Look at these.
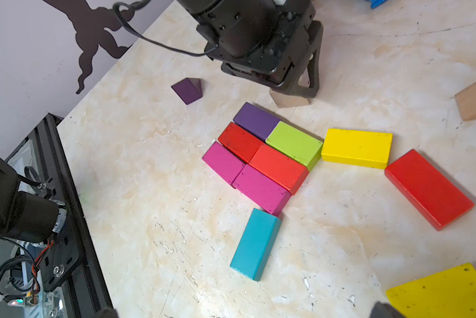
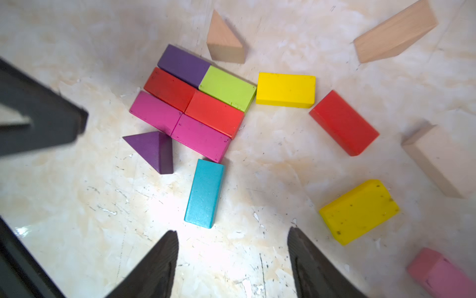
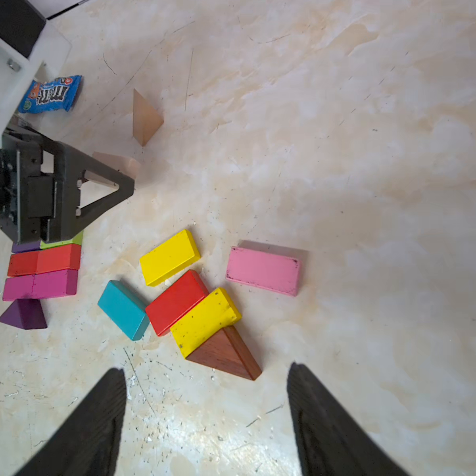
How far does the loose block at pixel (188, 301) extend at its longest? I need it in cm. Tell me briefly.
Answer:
Probably 6.4 centimetres.
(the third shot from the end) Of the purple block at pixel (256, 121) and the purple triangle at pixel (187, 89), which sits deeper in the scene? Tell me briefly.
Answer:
The purple triangle, by depth.
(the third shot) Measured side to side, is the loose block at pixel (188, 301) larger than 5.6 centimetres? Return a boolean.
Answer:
False
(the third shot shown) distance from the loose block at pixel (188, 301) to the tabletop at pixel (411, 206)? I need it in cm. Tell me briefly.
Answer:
20.1 centimetres or so.
